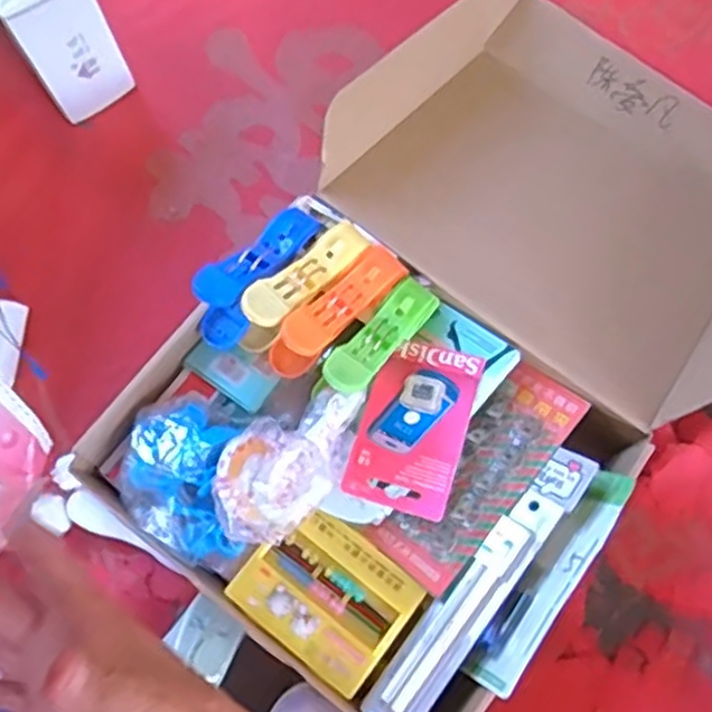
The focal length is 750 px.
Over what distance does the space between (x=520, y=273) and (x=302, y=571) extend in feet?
0.970

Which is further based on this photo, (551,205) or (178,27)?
(178,27)

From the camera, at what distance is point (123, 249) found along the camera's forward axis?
2.193 ft

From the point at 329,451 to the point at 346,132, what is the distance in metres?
0.258

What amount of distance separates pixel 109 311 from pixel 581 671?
0.473 metres

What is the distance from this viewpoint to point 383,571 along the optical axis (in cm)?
52.6

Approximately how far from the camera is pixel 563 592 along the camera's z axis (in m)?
0.501

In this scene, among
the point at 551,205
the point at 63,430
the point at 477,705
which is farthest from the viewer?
the point at 551,205

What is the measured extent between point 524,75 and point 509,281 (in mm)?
222

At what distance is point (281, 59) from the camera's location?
2.373 ft

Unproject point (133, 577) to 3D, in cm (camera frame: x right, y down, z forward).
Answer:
(-16.9, 16.9, 57.5)

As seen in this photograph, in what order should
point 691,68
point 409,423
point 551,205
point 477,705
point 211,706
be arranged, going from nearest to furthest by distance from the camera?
point 211,706 → point 477,705 → point 409,423 → point 551,205 → point 691,68

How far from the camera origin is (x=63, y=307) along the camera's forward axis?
64.4 centimetres

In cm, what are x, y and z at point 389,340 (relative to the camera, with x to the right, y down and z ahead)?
(2.4, -1.1, 54.0)

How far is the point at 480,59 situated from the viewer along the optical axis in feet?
2.326

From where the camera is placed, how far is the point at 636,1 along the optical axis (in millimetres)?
757

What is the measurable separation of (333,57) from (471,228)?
0.753 ft

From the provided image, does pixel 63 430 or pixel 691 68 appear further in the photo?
pixel 691 68

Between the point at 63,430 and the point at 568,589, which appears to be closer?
the point at 568,589

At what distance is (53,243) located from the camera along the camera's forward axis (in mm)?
667

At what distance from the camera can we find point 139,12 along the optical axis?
2.418 ft

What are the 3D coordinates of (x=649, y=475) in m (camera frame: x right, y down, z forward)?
(0.236, 0.096, 0.605)

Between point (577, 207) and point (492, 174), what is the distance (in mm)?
81
